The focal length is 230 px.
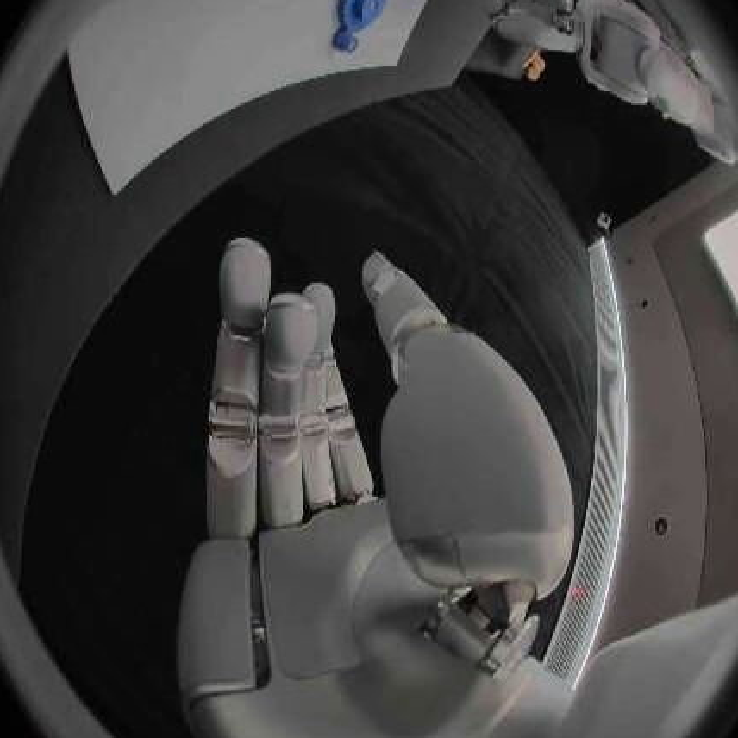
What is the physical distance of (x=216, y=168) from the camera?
165 mm

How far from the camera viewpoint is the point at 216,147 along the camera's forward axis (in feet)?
0.48

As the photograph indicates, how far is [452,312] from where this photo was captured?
0.82 meters

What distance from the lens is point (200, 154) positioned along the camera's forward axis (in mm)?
137

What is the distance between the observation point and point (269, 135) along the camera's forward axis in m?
0.19

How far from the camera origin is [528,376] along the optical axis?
3.203ft

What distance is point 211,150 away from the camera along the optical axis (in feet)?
0.47

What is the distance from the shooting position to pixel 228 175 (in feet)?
0.61
